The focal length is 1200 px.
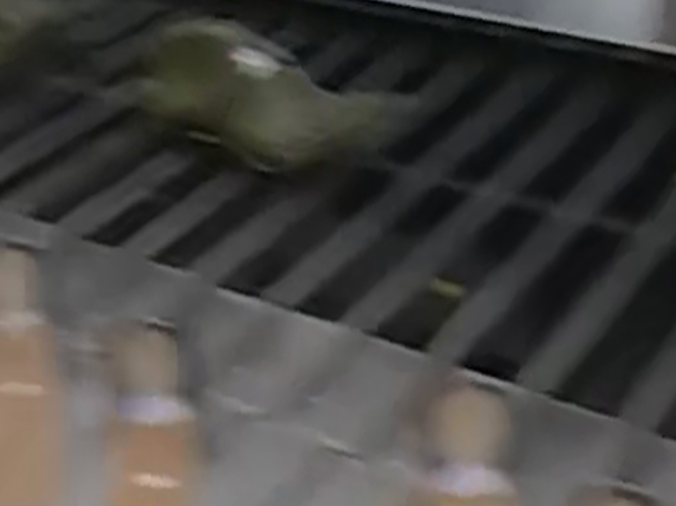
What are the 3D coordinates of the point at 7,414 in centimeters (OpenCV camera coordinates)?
(-20.0, 9.8, 74.5)

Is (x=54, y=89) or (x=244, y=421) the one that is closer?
(x=244, y=421)

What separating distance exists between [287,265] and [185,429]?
0.21m

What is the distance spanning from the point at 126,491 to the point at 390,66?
59.7cm

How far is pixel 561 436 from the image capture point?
682 millimetres

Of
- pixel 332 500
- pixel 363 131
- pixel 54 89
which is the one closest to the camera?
pixel 332 500

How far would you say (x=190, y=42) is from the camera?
3.317ft

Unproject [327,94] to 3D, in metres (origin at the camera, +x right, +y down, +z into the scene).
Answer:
(-0.008, -0.131, 0.989)

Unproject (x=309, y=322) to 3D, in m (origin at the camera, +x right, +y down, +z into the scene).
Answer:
(-0.018, 0.046, 0.798)

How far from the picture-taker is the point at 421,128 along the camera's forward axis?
996 millimetres

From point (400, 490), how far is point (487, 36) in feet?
1.87

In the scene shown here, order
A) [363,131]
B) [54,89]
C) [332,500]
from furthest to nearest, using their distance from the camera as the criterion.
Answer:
1. [54,89]
2. [363,131]
3. [332,500]

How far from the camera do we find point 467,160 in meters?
1.00

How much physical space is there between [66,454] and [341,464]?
0.541 ft

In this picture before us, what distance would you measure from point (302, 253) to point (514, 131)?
0.23m

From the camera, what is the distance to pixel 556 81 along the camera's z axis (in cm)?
103.3

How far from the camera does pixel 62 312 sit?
0.77m

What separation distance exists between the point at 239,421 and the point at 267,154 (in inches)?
12.38

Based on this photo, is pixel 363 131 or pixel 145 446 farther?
pixel 363 131

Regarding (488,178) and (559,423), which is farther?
(488,178)

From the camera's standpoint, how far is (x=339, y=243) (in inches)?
35.51

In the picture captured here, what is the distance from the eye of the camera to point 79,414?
2.392 ft

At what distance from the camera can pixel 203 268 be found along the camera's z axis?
906 millimetres
